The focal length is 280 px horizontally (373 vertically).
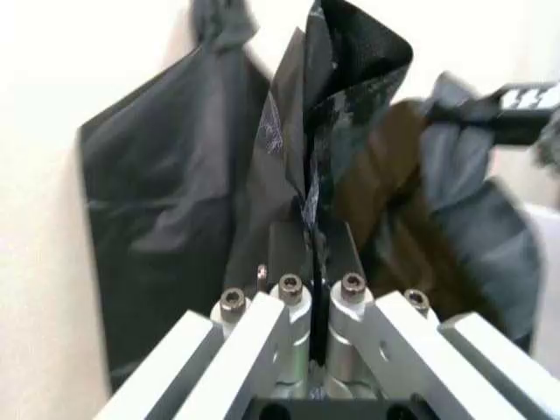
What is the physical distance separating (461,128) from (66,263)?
0.36 meters

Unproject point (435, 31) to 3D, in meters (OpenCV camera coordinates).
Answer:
(0.300, -0.264, 0.538)

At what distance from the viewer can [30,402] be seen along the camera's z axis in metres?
0.27

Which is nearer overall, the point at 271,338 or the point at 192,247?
the point at 271,338

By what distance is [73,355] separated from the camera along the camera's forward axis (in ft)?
0.94

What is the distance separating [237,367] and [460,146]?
228 mm

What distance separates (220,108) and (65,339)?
234 millimetres

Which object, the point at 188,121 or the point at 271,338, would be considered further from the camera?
the point at 188,121

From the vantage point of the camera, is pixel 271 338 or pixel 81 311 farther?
pixel 81 311

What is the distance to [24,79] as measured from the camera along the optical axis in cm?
22.8

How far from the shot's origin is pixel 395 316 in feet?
0.24

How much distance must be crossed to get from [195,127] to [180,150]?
0.89 inches

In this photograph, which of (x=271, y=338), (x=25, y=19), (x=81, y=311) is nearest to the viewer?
(x=271, y=338)

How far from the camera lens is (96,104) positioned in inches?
10.19

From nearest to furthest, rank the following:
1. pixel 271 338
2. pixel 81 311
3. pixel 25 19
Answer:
pixel 271 338 < pixel 25 19 < pixel 81 311

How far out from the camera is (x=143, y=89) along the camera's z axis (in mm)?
256

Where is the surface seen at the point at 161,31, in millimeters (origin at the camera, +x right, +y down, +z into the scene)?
(-118, -136, 278)

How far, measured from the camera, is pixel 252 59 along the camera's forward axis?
0.973ft

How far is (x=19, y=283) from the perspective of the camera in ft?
0.82

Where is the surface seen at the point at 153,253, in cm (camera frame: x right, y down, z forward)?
(-12.0, 2.8, 26.6)

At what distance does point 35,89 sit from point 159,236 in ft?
0.45

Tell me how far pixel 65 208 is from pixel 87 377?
14.0cm

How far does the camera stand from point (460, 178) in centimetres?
21.8
